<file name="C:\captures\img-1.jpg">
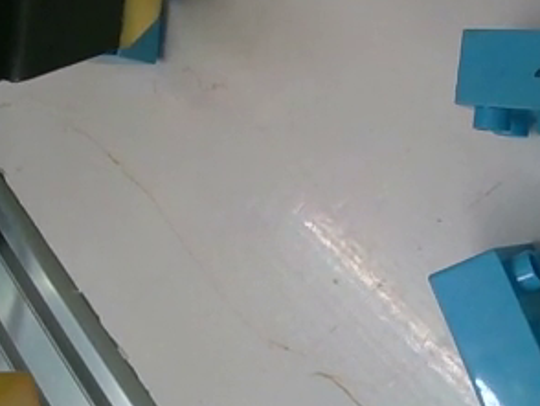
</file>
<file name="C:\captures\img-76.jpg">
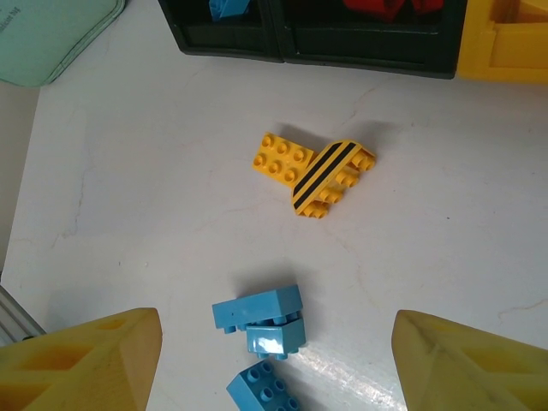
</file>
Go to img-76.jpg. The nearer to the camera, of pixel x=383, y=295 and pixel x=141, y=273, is pixel x=383, y=295.
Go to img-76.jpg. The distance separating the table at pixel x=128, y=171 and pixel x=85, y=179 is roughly 9.8 cm.
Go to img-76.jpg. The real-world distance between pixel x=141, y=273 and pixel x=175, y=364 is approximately 10.2 cm.
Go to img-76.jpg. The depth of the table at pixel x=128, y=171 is 39.6 cm.
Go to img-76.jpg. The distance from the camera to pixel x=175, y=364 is 32.8 cm.
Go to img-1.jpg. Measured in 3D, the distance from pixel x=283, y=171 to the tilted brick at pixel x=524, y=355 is 10.5 cm.
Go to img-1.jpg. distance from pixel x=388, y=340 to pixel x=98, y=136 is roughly 15.0 cm
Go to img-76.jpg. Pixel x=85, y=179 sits 44.9 cm from the camera.
